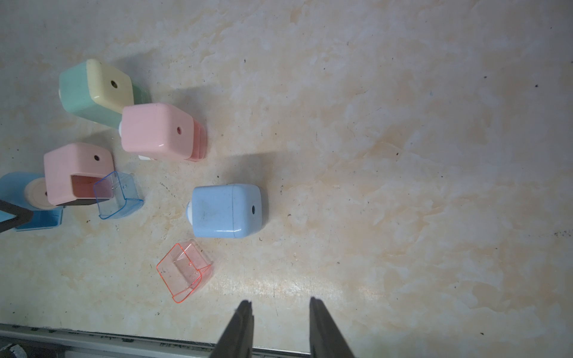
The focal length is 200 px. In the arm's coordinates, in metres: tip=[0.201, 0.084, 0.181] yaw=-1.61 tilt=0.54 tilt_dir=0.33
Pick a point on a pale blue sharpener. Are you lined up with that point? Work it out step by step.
Pale blue sharpener: pixel (223, 208)
Going straight down, the gripper lands at: (311, 237)
Error right in the image ≈ -0.084 m
Error up in the image ≈ 0.038 m
Image right, in the arm's axes = (cos(yaw), sin(yaw)) = (cos(-1.61), sin(-1.61)) = (-0.039, -0.999)
Image up, in the arm's axes = (-sin(yaw), cos(yaw)) = (0.999, -0.039)
Move = error right × image right + error up × image up = -0.084 × (-0.039, -0.999) + 0.038 × (0.999, -0.039) = (0.041, 0.082) m
New position = tip + move = (0.201, 0.084) + (0.041, 0.082) = (0.242, 0.166) m
Length of the move = √(0.041² + 0.082²) = 0.092 m
Lined up (within 0.02 m)? 0.092 ≥ 0.02, so no
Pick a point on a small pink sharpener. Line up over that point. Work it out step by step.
Small pink sharpener: pixel (160, 132)
Going straight down, the gripper lands at: (311, 237)
Error right in the image ≈ -0.163 m
Error up in the image ≈ 0.116 m
Image right, in the arm's axes = (cos(yaw), sin(yaw)) = (cos(-1.61), sin(-1.61)) = (-0.039, -0.999)
Image up, in the arm's axes = (-sin(yaw), cos(yaw)) = (0.999, -0.039)
Move = error right × image right + error up × image up = -0.163 × (-0.039, -0.999) + 0.116 × (0.999, -0.039) = (0.122, 0.158) m
New position = tip + move = (0.201, 0.084) + (0.122, 0.158) = (0.323, 0.242) m
Length of the move = √(0.122² + 0.158²) = 0.200 m
Lined up before moving (within 0.02 m)? 0.200 ≥ 0.02, so no
